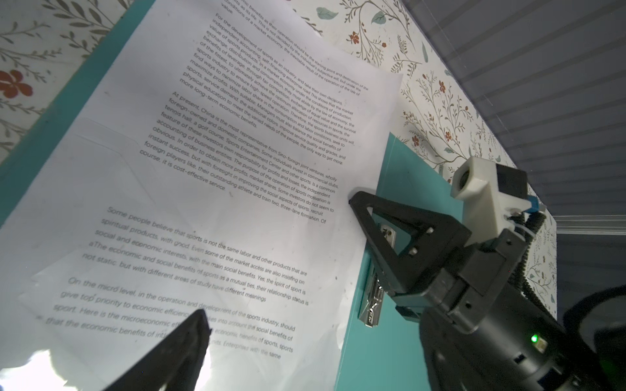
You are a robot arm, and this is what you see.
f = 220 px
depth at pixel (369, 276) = 9.0 in
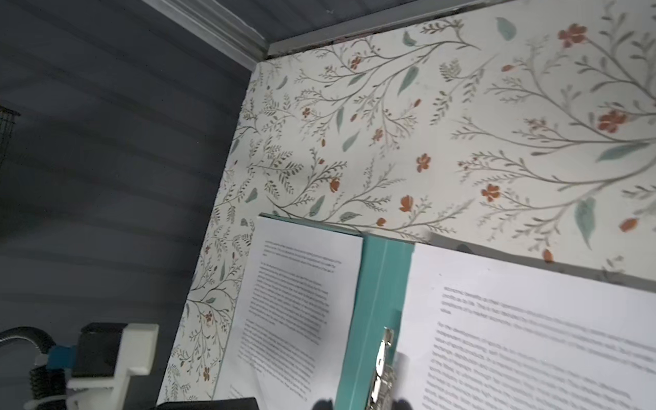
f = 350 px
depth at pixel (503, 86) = 11.2 in
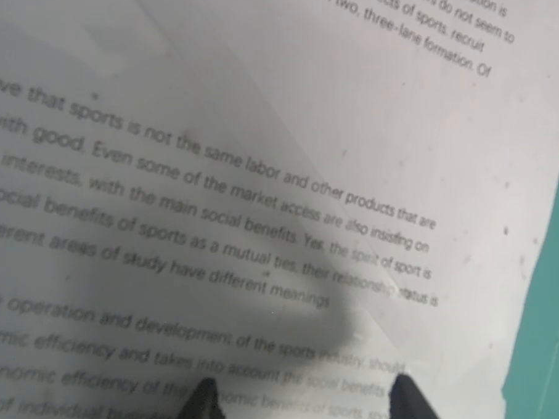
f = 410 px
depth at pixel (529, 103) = 4.6 in
